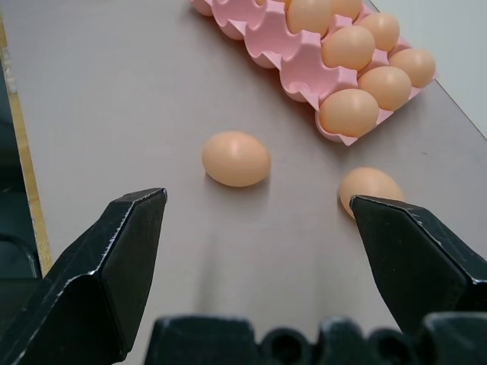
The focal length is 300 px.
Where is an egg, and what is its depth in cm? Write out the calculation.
Pixel: (367, 182)
Edges: (340, 197), (393, 180)
Size in pixels = √((393 − 340)² + (197 − 180)²) = 56 px
Actual size ≈ 3.8 cm
Distance from the camera = focal length × actual size / size in pixels = 300 × 3.8 / 56 = 20.4 cm
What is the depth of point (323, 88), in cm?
25.3
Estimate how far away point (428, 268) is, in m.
0.066
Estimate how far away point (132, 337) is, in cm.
6.8
